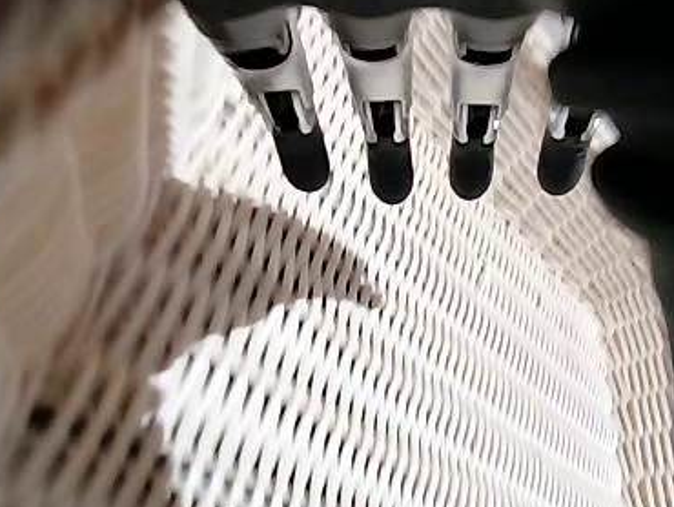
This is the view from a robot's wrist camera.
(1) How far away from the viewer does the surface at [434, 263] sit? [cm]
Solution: about 23.9 cm
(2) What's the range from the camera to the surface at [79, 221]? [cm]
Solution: about 12.5 cm
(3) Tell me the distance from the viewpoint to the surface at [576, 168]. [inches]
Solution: about 6.0 in
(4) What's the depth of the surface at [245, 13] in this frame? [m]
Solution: about 0.092 m
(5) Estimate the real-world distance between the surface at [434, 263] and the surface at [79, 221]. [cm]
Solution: about 14.7 cm
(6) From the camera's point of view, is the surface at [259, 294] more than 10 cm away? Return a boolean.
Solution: true
